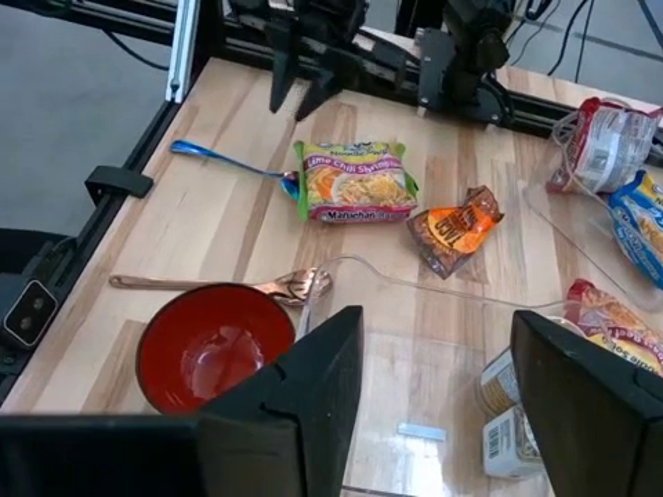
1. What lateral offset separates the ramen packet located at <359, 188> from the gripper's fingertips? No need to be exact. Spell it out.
Five centimetres left.
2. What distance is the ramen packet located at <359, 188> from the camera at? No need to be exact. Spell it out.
Fifty centimetres.
